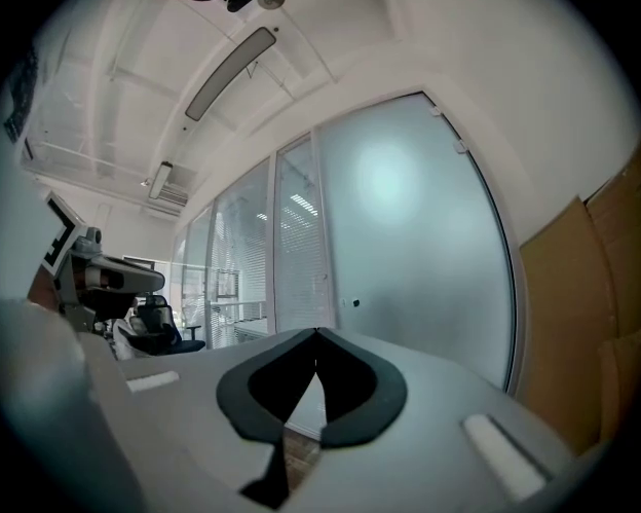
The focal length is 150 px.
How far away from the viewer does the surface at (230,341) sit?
It's 115.8 centimetres away.
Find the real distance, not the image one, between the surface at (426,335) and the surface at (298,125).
roughly 174.0 centimetres
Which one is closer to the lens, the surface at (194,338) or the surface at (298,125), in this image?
It looks like the surface at (298,125) is nearer.
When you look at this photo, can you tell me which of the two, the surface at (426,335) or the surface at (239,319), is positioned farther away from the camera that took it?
The surface at (239,319) is further away.
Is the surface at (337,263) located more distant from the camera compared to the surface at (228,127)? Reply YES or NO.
NO.
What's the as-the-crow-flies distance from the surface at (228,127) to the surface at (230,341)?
Looks like 286.2 centimetres.
